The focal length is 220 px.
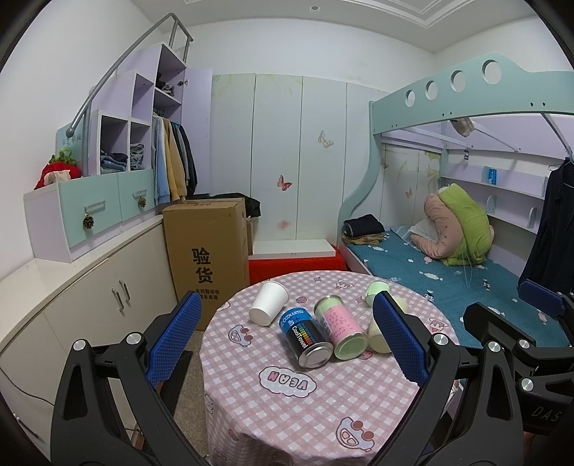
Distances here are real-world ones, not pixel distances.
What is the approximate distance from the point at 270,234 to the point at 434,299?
1389mm

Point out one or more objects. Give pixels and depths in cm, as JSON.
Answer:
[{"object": "white paper cup", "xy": [269, 303], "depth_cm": 45.2}]

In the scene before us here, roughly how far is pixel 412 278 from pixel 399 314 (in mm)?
1300

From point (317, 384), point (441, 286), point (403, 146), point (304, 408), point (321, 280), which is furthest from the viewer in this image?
point (403, 146)

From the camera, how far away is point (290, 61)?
1.516m

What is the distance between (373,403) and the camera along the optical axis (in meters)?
0.244

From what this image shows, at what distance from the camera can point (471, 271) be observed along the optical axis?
43.84 inches

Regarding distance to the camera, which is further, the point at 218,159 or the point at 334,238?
the point at 334,238

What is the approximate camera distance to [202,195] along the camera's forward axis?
1.690 meters

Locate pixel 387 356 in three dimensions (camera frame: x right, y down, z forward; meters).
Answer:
(0.190, 0.241, 0.338)

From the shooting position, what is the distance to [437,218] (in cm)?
142.1

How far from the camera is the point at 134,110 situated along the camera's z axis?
986 mm

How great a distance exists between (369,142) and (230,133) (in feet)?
3.970

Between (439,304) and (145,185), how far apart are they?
1708 mm

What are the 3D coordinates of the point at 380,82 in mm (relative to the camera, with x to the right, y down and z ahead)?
(895, -1420, 1629)

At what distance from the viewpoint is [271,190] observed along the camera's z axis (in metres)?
1.817

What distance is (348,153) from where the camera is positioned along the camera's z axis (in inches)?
70.25
